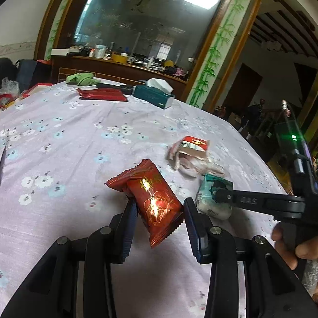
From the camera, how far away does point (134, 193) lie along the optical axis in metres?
0.115

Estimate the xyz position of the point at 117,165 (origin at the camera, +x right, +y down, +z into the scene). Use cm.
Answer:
(-6.6, 0.9, 23.4)

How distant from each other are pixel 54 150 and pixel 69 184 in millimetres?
80

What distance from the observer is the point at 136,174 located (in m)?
0.124

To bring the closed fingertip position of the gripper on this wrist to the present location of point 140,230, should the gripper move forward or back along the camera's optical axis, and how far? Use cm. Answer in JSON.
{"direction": "forward", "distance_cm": 2.9}

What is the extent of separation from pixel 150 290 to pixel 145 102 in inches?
22.17

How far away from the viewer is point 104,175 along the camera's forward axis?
208 millimetres

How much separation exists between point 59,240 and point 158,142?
28.8 centimetres

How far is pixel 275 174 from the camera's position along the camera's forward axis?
172.1 cm

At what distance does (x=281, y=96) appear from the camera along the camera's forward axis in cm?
351.7

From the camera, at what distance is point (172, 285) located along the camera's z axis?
0.114m

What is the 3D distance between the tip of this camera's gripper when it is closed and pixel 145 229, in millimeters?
58

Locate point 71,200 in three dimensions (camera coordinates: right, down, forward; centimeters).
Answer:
(-10.7, 5.0, 15.5)

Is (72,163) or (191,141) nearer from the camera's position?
(72,163)

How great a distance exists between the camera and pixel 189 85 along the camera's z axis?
1079 mm

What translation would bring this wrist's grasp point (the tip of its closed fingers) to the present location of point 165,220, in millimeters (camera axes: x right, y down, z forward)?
(3, 8, -24)

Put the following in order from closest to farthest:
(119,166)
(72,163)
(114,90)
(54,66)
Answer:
(72,163) < (119,166) < (114,90) < (54,66)

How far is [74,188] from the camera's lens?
17.0cm

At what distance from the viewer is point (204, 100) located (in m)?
1.280

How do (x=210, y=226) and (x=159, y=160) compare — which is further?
(x=159, y=160)

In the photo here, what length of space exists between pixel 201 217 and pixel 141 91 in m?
0.555

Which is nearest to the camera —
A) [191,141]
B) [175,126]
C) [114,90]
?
[191,141]

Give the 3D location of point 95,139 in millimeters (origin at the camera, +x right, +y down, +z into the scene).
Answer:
(-120, -36, 265)

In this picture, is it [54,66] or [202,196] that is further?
[54,66]

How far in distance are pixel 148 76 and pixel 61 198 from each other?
1067mm

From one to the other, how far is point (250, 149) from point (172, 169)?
0.484 meters

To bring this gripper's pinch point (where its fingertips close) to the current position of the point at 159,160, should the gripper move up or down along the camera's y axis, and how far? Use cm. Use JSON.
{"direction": "up", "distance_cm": 3.6}
